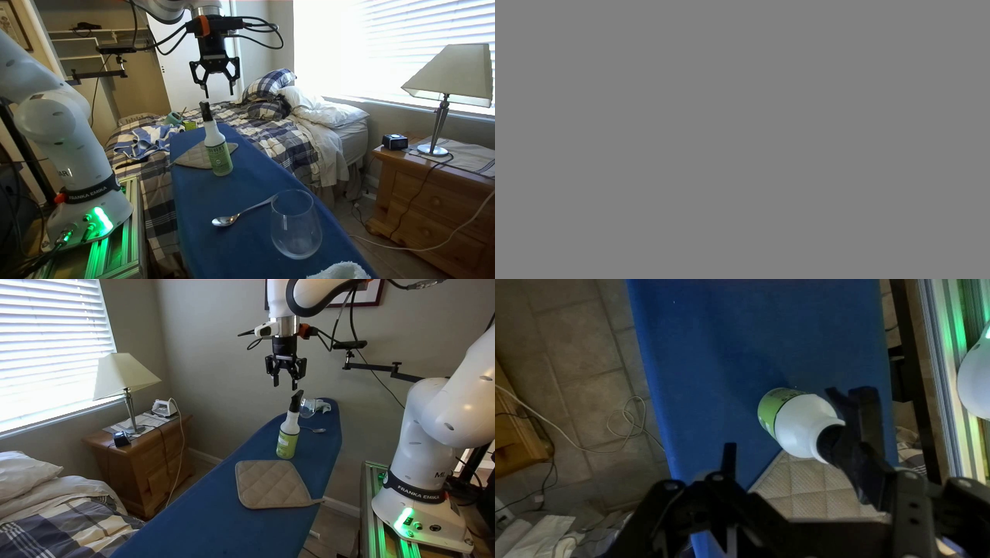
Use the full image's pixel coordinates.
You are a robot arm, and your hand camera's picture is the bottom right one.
From where this photo was taken, how far away is the spot at pixel x=912, y=311 in metres? -> The distance between the lens and the spot at pixel x=912, y=311 is 0.51 m.
Report the depth value at the spot at pixel x=628, y=316. In metres, please. -> The distance from the camera to the spot at pixel x=628, y=316 is 1.18 m.
In terms of distance to the camera, which is greater: the spot at pixel x=939, y=329 or the bottle at pixel x=801, y=424? -> In this photo, of the spot at pixel x=939, y=329 and the bottle at pixel x=801, y=424, the more distant one is the spot at pixel x=939, y=329.
